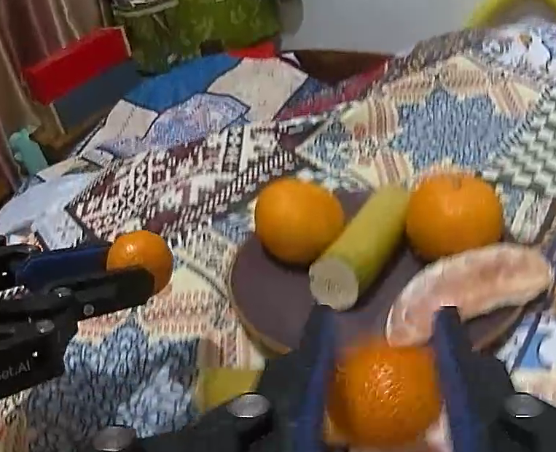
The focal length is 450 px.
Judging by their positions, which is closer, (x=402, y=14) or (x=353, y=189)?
(x=353, y=189)

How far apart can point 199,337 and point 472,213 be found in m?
0.186

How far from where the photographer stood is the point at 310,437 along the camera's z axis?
7.8 cm

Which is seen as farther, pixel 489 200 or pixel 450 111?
pixel 450 111

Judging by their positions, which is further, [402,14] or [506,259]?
[402,14]

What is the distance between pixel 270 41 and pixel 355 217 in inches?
62.61

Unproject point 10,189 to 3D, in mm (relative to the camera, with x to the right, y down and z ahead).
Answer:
(-1101, -131, 1596)

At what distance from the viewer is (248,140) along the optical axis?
1.440 ft

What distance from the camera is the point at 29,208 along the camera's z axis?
2.553ft

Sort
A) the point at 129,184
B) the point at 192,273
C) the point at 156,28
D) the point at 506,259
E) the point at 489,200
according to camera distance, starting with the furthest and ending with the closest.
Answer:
1. the point at 156,28
2. the point at 129,184
3. the point at 192,273
4. the point at 489,200
5. the point at 506,259

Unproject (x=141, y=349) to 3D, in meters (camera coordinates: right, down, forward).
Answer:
(-0.091, 0.078, 0.275)

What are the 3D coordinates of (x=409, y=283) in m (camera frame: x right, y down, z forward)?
(0.083, 0.037, 0.276)

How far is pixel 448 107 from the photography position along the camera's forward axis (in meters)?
0.444

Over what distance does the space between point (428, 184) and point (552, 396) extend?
0.161 m

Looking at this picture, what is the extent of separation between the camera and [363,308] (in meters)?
0.264

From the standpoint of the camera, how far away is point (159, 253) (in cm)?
20.8

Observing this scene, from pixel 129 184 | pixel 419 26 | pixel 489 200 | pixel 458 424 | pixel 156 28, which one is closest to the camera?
pixel 458 424

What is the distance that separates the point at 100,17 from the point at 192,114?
1067 mm

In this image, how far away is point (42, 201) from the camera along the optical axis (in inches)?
30.27

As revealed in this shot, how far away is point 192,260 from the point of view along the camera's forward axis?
32.5 centimetres

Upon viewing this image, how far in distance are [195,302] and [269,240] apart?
64mm

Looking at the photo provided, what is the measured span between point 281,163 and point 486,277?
8.98 inches

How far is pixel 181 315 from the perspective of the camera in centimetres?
28.8
